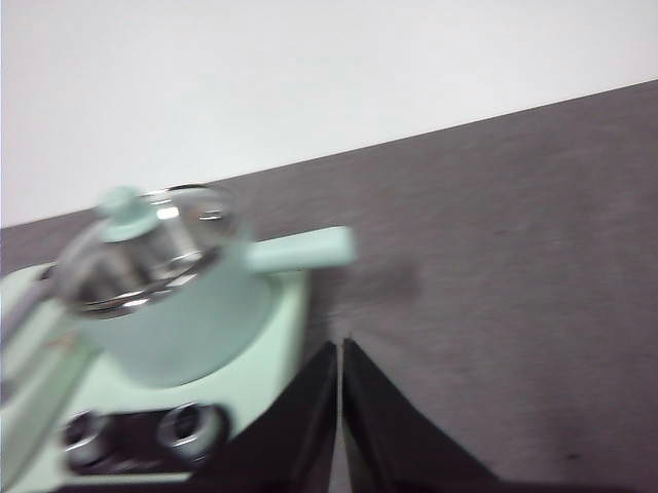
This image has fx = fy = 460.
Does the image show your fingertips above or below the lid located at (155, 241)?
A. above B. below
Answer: B. below
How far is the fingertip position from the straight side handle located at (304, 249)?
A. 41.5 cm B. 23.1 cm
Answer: B. 23.1 cm
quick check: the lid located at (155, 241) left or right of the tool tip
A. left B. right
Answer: A. left
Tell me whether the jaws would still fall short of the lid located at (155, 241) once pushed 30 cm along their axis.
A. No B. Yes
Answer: A. No
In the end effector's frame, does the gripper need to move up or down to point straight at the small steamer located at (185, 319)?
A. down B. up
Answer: A. down
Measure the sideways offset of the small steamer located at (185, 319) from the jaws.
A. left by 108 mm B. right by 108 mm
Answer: A. left by 108 mm
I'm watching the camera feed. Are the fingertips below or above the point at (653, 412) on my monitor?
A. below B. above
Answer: B. above
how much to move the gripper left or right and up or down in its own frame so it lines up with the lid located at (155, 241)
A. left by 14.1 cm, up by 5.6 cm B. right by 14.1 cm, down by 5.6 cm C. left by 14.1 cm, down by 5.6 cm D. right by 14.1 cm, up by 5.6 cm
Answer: C. left by 14.1 cm, down by 5.6 cm
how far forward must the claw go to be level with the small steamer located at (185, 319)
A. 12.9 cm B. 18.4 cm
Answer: B. 18.4 cm
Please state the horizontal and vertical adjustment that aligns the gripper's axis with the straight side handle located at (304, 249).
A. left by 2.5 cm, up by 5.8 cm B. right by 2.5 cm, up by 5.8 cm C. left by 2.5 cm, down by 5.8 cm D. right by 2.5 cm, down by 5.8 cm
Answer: C. left by 2.5 cm, down by 5.8 cm
